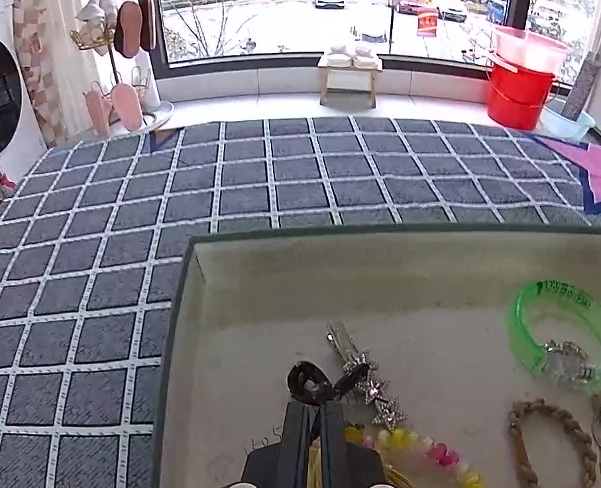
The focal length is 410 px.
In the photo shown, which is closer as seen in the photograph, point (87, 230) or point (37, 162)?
point (87, 230)

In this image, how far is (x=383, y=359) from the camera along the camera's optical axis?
196mm

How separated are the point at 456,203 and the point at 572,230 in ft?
0.310

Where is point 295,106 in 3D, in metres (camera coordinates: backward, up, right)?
(-1.785, 0.625, -0.027)

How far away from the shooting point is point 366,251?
22.9 cm

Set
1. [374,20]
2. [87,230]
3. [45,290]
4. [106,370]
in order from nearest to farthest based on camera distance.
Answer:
[106,370] → [45,290] → [87,230] → [374,20]

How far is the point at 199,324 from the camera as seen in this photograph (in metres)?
0.214

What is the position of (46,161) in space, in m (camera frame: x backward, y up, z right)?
(-0.386, 0.102, -0.279)

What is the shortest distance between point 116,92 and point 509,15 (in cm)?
183.8

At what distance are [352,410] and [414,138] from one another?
0.288m

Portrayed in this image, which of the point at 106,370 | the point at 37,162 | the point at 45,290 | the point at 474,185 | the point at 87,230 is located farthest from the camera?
the point at 37,162

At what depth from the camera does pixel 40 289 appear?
24.6 cm

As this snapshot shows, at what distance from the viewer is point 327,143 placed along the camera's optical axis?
371 mm

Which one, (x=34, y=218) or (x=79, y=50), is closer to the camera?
(x=34, y=218)

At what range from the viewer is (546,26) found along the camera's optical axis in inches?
63.08

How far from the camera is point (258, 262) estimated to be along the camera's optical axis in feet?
0.754

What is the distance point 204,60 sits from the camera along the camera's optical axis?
1.833 metres

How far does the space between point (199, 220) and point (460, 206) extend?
19.6 centimetres

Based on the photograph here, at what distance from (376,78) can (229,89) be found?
27.46 inches

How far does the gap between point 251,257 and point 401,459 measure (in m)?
0.133

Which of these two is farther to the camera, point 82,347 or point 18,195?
point 18,195

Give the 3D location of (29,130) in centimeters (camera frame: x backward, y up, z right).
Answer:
(-142.2, 53.2, -114.4)

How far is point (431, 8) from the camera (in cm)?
167.2
